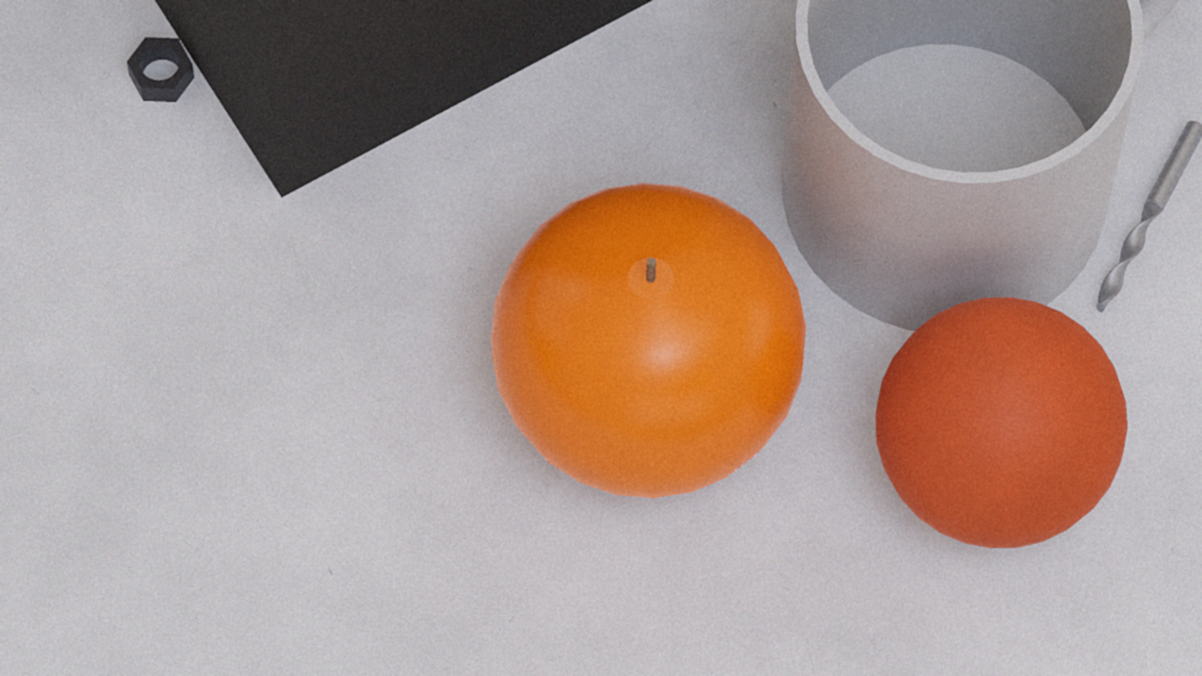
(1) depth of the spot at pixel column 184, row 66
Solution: 4.6 feet
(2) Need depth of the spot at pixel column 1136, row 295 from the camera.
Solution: 4.5 feet
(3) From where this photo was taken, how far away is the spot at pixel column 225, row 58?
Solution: 4.5 feet
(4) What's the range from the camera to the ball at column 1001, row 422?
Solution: 4.2 feet
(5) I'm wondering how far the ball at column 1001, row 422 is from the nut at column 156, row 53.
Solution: 0.9 feet
